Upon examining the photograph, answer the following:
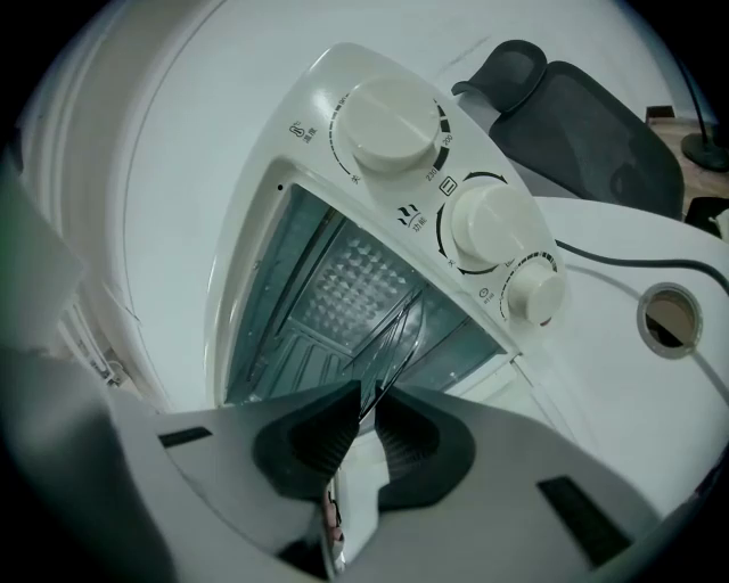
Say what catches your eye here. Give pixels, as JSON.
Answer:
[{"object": "rack wire", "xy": [399, 331]}]

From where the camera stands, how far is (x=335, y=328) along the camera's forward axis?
425 millimetres

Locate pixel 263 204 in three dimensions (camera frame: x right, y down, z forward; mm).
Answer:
(-54, -48, 76)

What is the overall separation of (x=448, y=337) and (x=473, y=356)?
0.044 meters

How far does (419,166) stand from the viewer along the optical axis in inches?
2.55

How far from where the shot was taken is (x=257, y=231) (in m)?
0.084

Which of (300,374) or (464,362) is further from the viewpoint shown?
(300,374)

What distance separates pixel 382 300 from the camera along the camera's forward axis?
1.262ft

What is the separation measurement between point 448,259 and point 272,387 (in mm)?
341

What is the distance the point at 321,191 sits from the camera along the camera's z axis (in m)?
0.076

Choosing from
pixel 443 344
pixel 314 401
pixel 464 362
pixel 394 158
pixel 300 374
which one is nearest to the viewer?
pixel 394 158

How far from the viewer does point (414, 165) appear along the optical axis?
0.211 feet

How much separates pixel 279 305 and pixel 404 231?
0.530ft

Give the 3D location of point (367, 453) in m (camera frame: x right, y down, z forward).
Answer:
(0.001, 0.234, 0.201)

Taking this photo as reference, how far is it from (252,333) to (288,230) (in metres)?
0.135

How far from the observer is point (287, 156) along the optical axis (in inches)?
2.46

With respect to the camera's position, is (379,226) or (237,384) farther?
(237,384)

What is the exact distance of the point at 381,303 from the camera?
388 millimetres
